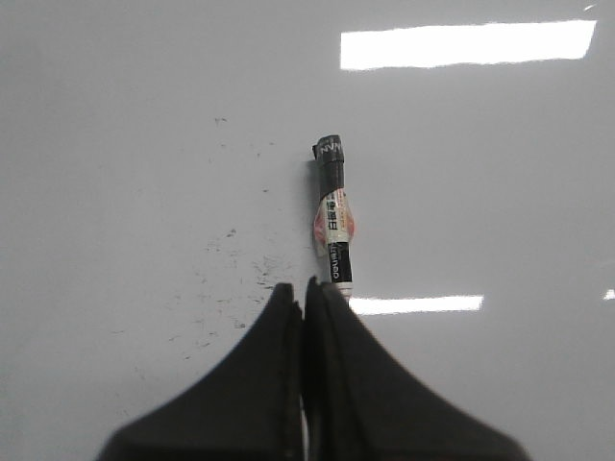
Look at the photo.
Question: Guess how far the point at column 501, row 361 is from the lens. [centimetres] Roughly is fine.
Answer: 33

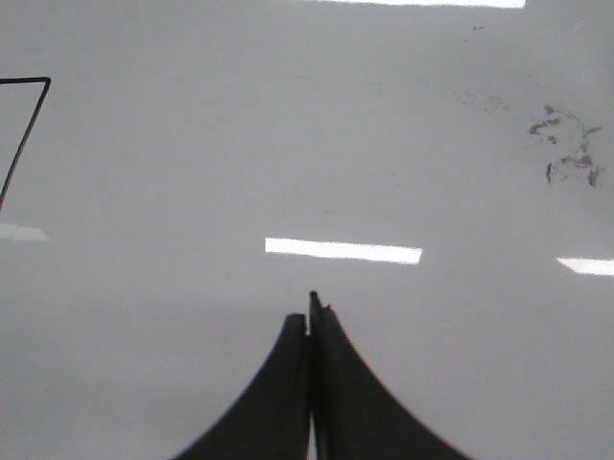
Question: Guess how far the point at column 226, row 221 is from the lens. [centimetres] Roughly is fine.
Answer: 34

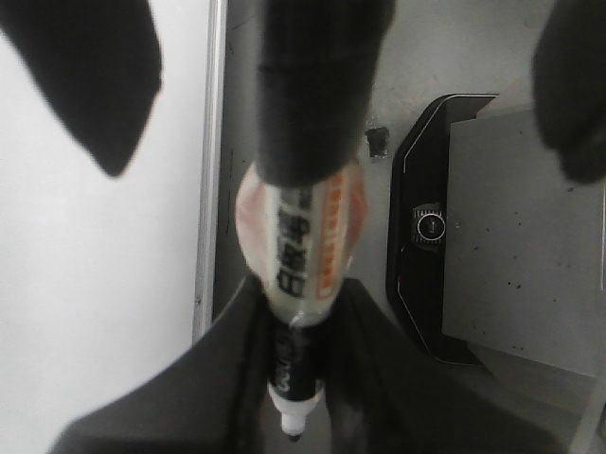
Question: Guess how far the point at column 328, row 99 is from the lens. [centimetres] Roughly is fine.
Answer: 7

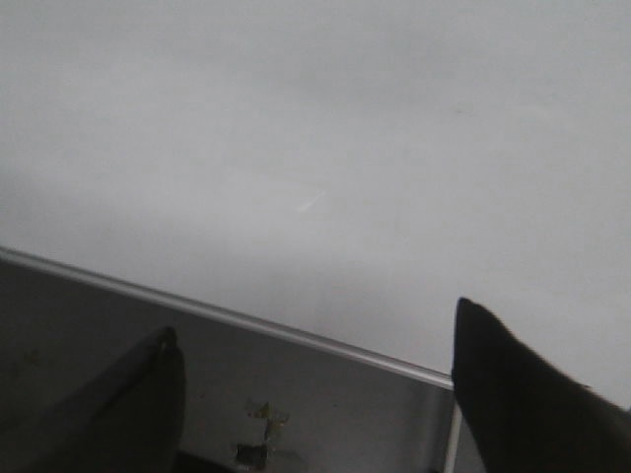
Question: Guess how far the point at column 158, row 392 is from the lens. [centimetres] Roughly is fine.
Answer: 10

